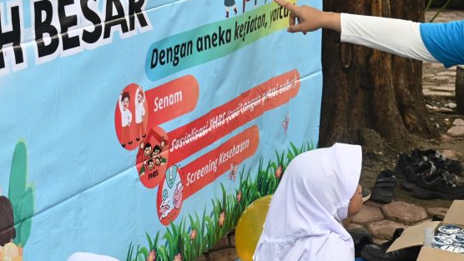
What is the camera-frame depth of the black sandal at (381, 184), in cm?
604.3
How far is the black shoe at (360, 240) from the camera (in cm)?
512.9
